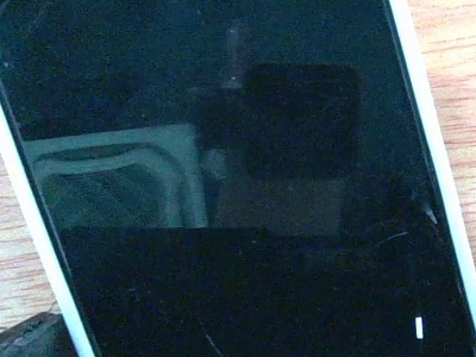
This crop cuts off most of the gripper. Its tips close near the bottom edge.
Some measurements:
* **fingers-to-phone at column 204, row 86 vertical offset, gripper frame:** Up: 2.0 in
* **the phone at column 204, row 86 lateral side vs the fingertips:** Left
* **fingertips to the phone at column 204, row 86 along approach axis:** 0.3 in
